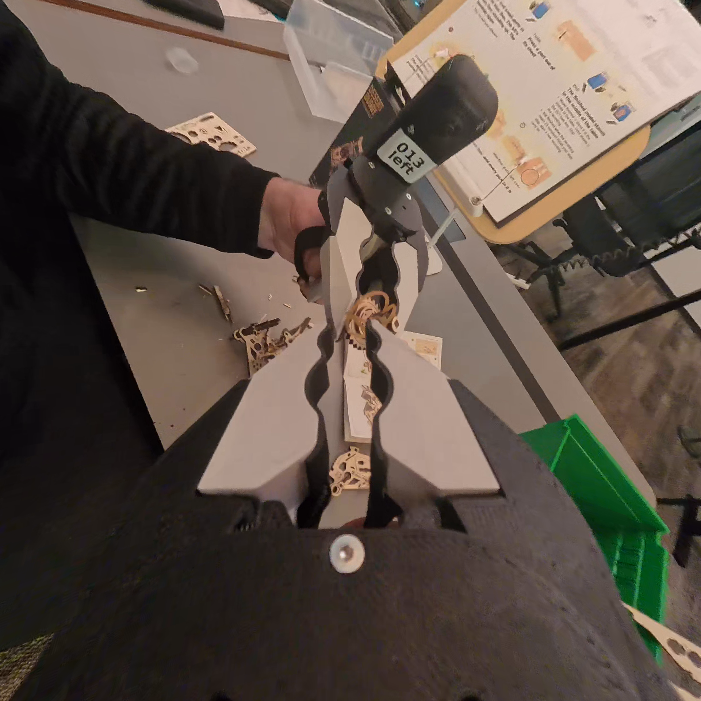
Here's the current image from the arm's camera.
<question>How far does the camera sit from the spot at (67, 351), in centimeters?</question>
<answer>28.9 centimeters</answer>
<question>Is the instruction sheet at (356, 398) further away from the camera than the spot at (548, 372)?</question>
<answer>no</answer>
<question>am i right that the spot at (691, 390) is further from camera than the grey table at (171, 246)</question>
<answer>yes</answer>
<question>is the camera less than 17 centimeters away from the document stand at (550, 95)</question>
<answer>no</answer>
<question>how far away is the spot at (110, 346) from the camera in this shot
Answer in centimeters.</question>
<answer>30.8 centimeters</answer>
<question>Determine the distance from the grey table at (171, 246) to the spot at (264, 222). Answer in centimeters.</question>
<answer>17.4 centimeters</answer>
